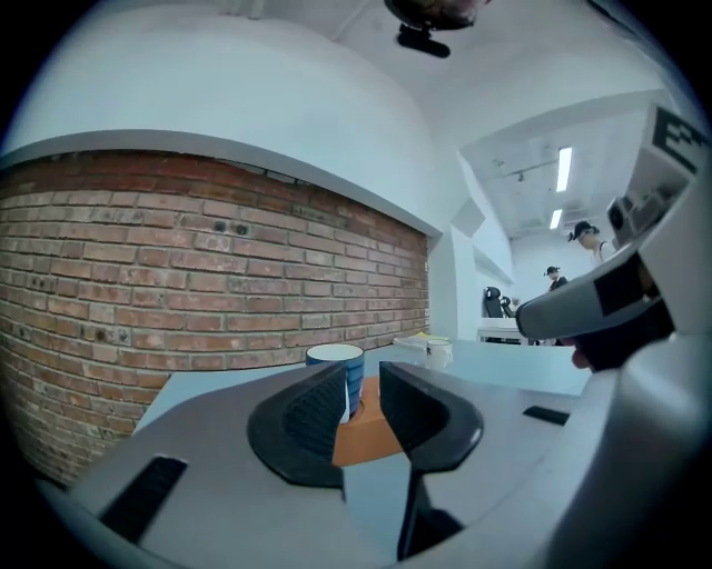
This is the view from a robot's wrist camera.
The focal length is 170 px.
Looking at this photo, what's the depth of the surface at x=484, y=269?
209.5 cm or so.
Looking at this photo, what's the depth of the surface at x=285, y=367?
48.7 cm or so.
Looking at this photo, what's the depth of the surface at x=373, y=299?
76.2 cm or so.
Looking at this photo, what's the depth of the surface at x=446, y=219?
98.6 cm or so.
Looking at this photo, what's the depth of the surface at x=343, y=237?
69.2 cm or so.
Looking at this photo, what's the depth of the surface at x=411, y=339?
83.0 cm or so.
